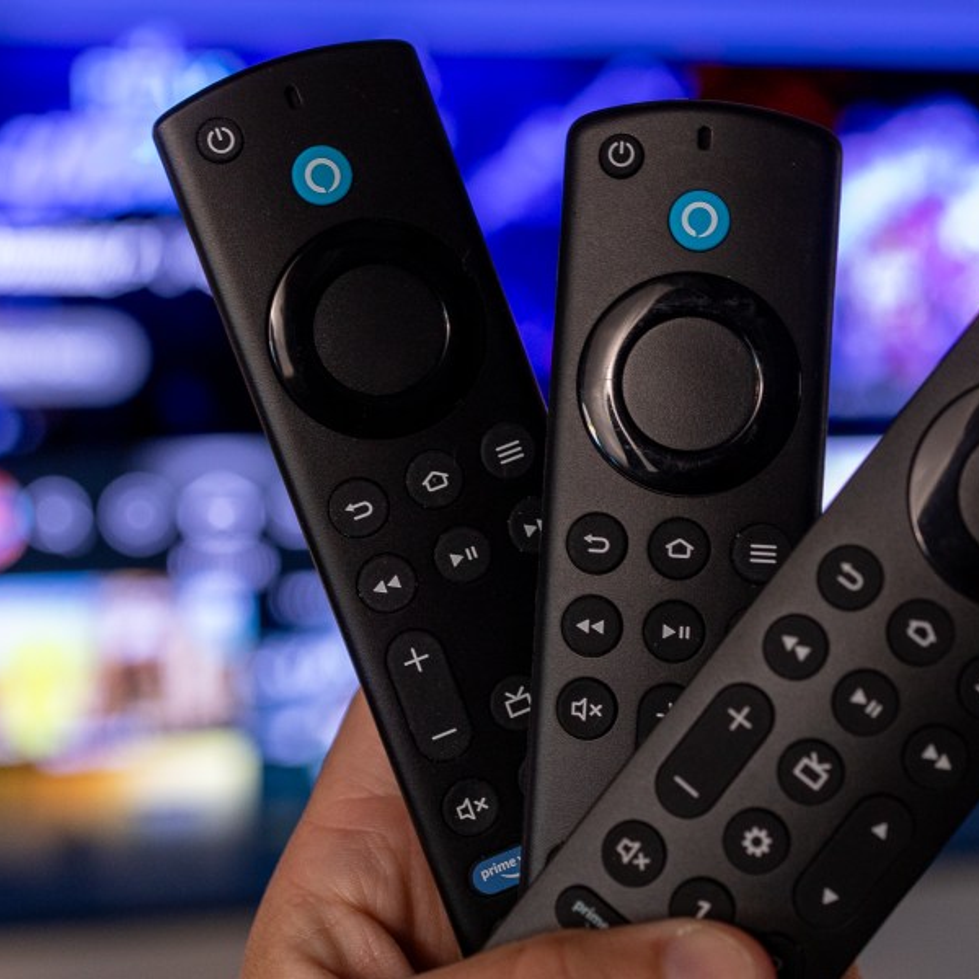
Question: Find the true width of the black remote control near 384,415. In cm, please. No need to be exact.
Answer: 4 cm

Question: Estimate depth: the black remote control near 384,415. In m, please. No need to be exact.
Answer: About 0.33 m.

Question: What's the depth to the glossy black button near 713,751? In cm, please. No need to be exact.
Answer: 30 cm, roughly.

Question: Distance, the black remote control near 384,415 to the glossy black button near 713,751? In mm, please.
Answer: The distance is about 71 mm.

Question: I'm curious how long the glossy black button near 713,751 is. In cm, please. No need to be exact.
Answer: close to 2 cm

